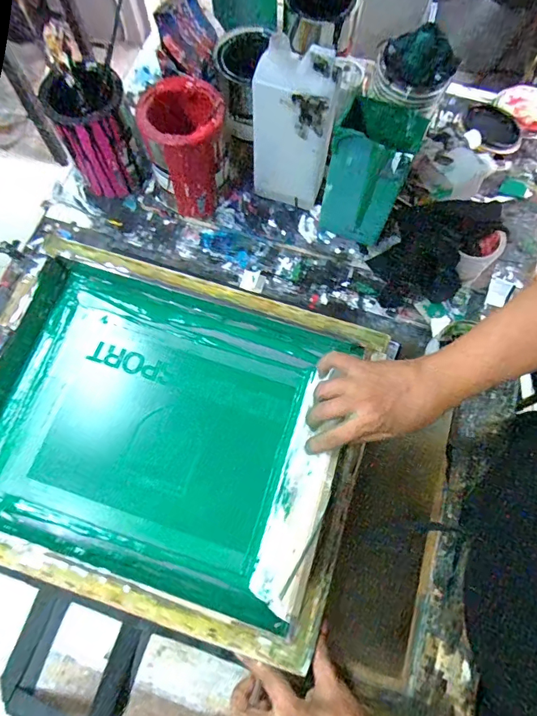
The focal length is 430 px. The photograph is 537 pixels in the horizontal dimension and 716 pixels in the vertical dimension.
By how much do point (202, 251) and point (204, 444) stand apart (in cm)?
29.2

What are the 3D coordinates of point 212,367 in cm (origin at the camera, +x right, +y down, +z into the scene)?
(-7.8, 1.3, 59.4)

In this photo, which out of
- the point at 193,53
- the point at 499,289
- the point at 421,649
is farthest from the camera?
the point at 499,289

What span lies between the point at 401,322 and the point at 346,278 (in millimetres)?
102

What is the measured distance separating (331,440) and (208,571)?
226 millimetres

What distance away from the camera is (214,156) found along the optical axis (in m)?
0.577

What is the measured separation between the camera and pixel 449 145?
0.628 metres

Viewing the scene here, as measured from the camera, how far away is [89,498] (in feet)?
1.767

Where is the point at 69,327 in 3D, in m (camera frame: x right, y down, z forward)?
(-0.284, -0.043, 0.615)

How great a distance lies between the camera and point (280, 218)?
2.164ft

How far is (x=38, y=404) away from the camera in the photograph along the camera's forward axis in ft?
1.897

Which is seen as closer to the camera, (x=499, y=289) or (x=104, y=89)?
(x=104, y=89)

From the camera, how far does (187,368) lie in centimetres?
59.5

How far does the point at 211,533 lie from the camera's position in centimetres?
52.8

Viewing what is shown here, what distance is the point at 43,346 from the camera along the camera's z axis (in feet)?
1.976

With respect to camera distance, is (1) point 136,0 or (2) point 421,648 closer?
(2) point 421,648

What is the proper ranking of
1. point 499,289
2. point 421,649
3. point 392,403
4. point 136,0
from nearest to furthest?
point 392,403 → point 421,649 → point 499,289 → point 136,0

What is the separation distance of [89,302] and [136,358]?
0.370 ft

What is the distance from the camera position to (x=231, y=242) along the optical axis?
66.0cm

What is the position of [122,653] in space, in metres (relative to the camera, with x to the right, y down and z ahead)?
(-0.169, 0.341, 0.497)

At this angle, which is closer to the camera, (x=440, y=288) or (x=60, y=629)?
(x=60, y=629)

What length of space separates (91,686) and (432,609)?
399mm

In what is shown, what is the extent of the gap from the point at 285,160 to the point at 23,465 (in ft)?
1.728
